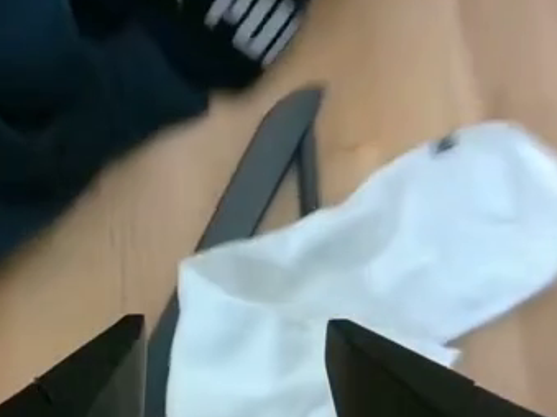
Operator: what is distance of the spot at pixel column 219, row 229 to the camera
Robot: 0.239 m
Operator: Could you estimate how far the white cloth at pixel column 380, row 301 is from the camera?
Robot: 0.233 m
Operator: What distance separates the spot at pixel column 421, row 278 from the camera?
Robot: 0.236 m
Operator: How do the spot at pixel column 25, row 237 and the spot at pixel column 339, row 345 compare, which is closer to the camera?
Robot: The spot at pixel column 339, row 345
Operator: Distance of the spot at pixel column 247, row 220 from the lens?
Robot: 0.240 m
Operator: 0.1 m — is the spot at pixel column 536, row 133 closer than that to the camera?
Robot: No
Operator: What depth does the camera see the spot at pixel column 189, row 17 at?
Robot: 0.241 m
